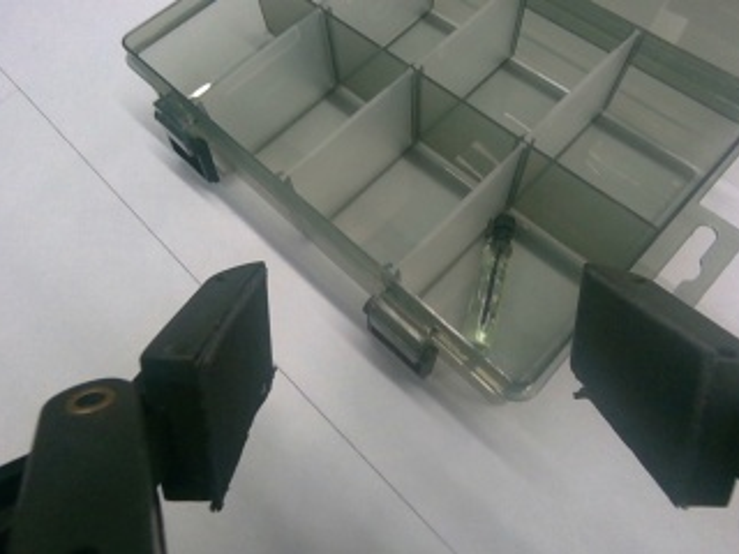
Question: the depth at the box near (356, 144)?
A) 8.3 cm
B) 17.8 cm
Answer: B

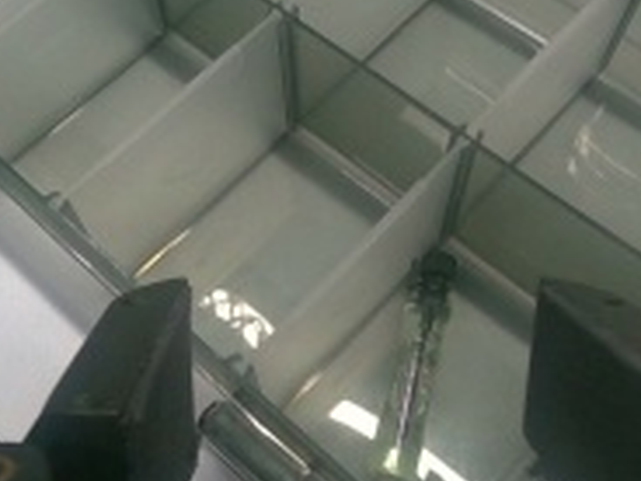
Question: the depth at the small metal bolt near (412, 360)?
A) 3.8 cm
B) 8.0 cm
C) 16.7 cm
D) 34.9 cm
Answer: C

